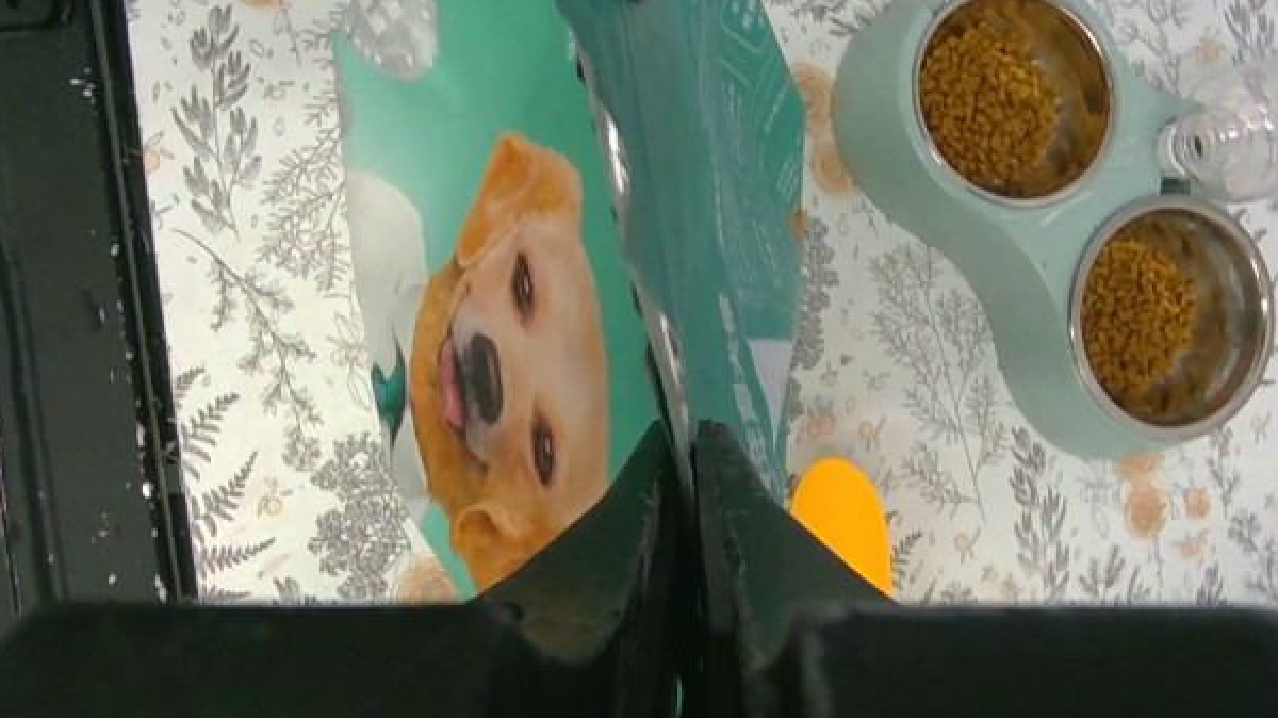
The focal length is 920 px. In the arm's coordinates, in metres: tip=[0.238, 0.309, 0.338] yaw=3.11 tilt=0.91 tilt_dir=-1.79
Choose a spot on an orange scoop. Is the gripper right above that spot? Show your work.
Orange scoop: at (836, 506)
Where the gripper would land: (548, 372)
Error right in the image ~ 0.138 m
Error up in the image ~ -0.069 m
Image right, in the arm's axes = (cos(yaw), sin(yaw)) = (cos(3.11), sin(3.11)) = (-1.000, 0.032)
Image up, in the arm's axes = (-sin(yaw), cos(yaw)) = (-0.032, -1.000)
Move = error right * image right + error up * image up = 0.138 * (-1.000, 0.032) + (-0.069) * (-0.032, -1.000) = (-0.136, 0.073) m
Target = tip + move = (0.238, 0.309) + (-0.136, 0.073) = (0.102, 0.382) m
Distance to move = sqrt((-0.136)**2 + 0.073**2) = 0.154 m
Lined up (within 0.02 m)? 0.154 >= 0.02, so no
